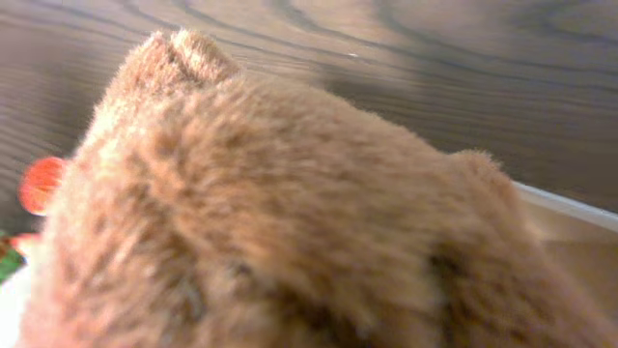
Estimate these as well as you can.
[request] From the camera, how far is the spot at pixel x=502, y=164?
[reply] around 0.205 m
[request] Next, the distance between the spot at pixel x=588, y=152 and the spot at pixel x=430, y=55.
[reply] around 0.118 m
[request] closest to cam between the spot at pixel x=45, y=146 and the spot at pixel x=430, y=55?
[reply] the spot at pixel x=430, y=55
[request] Compute the depth of the spot at pixel x=497, y=67 in camera coordinates.
[reply] around 0.217 m
